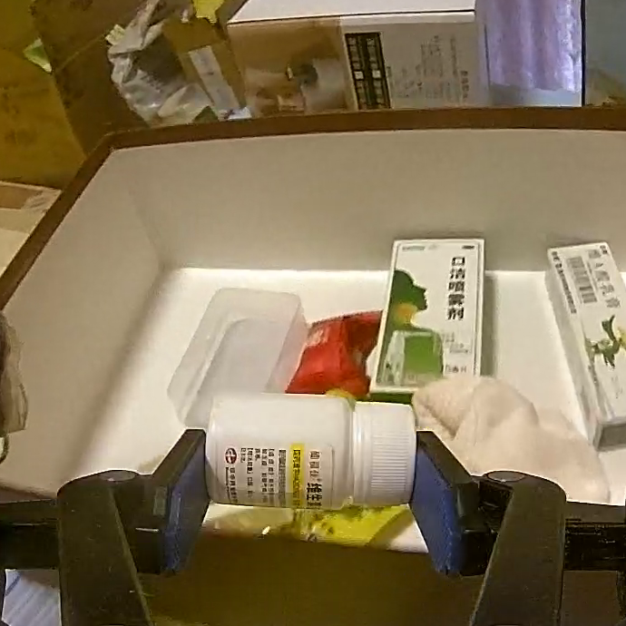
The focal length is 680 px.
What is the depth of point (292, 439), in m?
0.13
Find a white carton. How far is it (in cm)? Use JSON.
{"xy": [601, 330], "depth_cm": 33.6}
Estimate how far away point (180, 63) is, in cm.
112.5
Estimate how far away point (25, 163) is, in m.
1.18
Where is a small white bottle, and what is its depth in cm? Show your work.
Position in the image: (273, 449)
Edges: (205, 449), (413, 454)
Apparent size = √((413 - 205)² + (454 - 449)²) = 208 px
True size ≈ 4.2 cm
Distance = focal length · true size / apparent size = 680 · 4.2 / 208 = 13.7 cm
